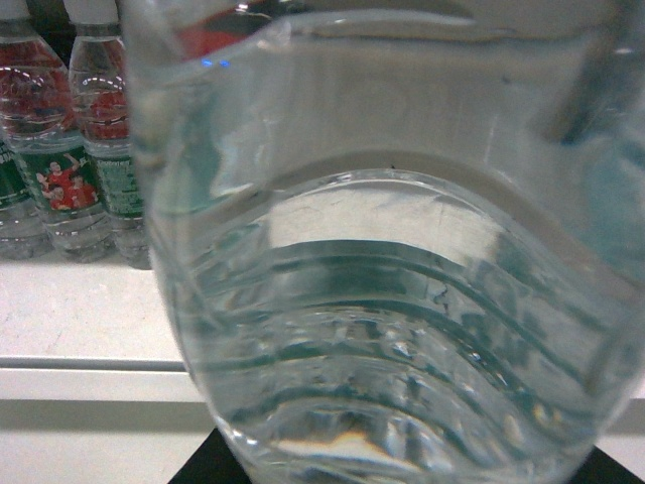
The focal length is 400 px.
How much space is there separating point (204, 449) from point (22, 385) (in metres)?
0.311

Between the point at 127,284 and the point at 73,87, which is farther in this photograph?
the point at 127,284

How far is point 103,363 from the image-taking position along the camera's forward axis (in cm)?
31.0

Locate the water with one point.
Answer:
[403,283]

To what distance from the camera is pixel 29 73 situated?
0.292 metres

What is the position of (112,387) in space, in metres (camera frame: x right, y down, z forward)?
(-0.166, 0.105, 0.306)

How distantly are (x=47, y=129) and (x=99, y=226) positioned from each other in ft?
0.306

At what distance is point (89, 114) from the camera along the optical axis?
0.970 feet

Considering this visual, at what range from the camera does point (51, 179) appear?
328 millimetres

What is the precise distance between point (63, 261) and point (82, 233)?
55 millimetres

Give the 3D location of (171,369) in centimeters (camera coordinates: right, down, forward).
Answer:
(-12.1, 9.1, 30.8)

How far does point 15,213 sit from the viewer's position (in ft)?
1.172

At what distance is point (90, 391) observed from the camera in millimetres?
306

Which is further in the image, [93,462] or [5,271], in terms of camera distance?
[93,462]

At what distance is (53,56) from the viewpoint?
304 mm

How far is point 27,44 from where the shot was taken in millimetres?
291

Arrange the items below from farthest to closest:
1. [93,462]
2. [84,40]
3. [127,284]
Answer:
[93,462] > [127,284] > [84,40]

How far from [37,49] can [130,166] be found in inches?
4.04
